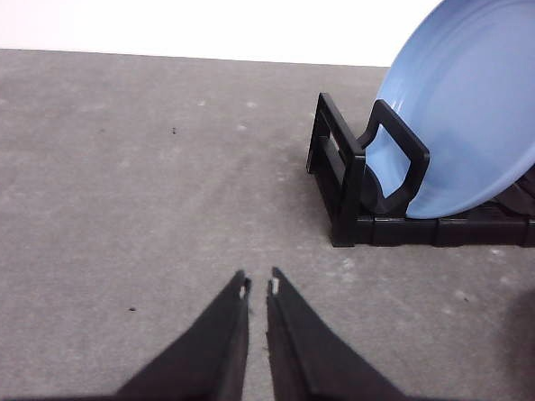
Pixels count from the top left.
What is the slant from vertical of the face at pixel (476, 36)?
15°.
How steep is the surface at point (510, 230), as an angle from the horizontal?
83°.
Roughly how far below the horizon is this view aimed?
35°.
